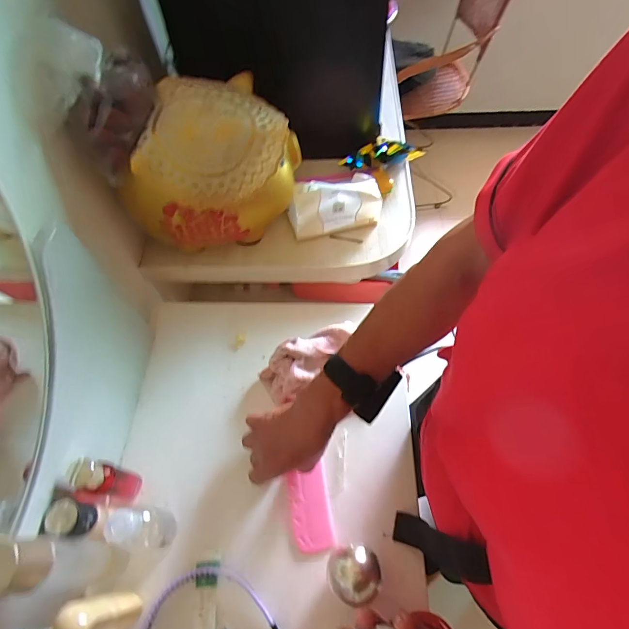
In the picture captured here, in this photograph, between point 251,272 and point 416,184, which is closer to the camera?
point 251,272

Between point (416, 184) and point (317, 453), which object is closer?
point (317, 453)

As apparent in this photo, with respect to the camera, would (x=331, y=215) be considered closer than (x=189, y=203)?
No

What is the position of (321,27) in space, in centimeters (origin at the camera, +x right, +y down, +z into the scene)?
(1.4, -56.0, 75.3)

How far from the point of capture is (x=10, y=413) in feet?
1.749

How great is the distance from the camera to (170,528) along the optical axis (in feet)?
1.480

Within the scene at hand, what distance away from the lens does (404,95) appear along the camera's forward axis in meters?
1.423

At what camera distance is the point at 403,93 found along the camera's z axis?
1443mm

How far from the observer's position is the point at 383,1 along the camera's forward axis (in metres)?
0.728

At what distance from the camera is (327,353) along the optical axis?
0.528 metres

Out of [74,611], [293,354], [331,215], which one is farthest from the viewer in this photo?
[331,215]

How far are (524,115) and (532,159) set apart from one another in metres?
2.236

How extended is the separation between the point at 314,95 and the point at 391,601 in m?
1.054

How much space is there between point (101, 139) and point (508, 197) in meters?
0.426

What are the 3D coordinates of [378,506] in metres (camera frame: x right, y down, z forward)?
(0.079, 0.235, 0.473)

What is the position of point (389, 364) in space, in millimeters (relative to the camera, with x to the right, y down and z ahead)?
(78, 52, 401)

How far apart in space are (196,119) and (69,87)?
0.131 m

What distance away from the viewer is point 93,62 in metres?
0.391

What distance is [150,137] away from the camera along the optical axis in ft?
1.497

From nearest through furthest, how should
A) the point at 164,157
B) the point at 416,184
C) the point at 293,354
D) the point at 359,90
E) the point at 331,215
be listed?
1. the point at 164,157
2. the point at 293,354
3. the point at 331,215
4. the point at 359,90
5. the point at 416,184

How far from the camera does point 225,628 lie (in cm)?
41.7

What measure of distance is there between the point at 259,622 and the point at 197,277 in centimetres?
46.3

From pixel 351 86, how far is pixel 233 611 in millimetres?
1096
